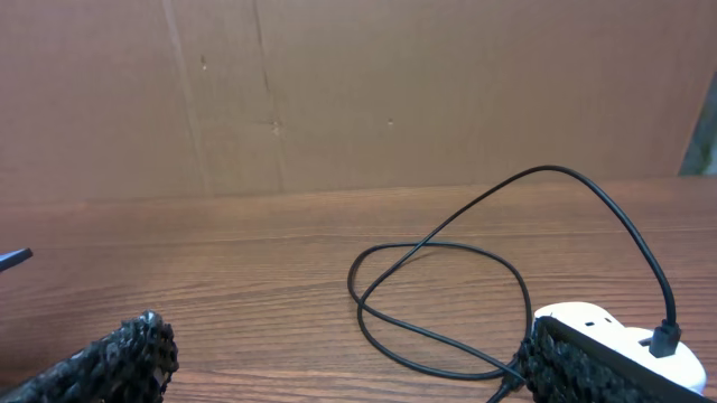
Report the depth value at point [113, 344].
Around 7.2 cm.
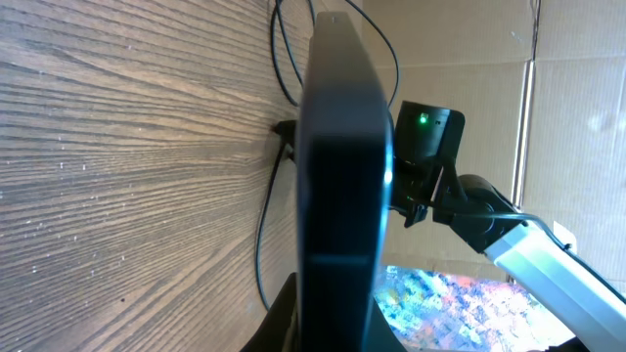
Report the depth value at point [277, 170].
Around 44.5 cm.
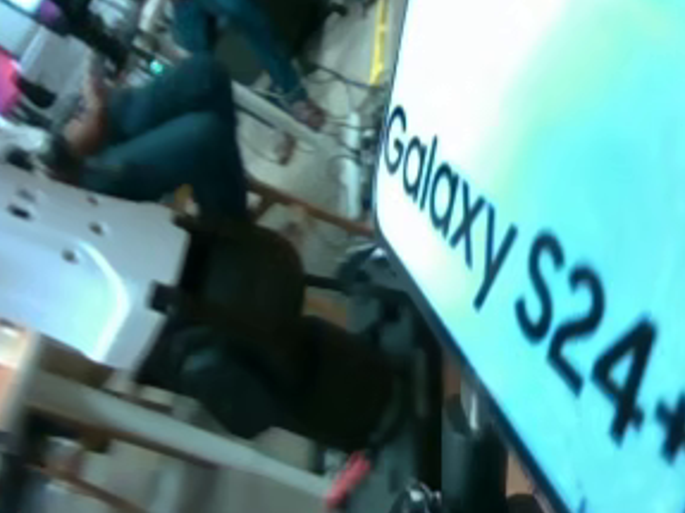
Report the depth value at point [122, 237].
Around 37.5 cm.
